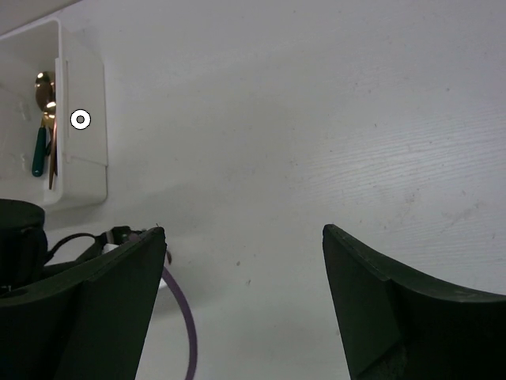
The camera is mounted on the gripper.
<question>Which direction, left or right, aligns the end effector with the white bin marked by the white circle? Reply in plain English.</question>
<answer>It's left for the white bin marked by the white circle.</answer>
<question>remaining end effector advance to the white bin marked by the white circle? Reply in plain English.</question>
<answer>It's 281 mm.</answer>
